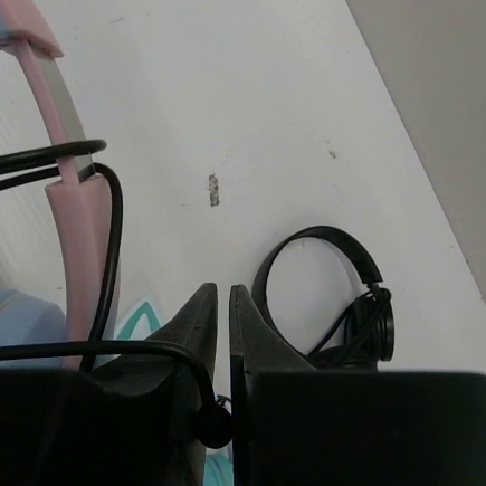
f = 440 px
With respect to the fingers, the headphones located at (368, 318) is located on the right.
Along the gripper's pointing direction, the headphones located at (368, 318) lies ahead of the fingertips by 133mm.
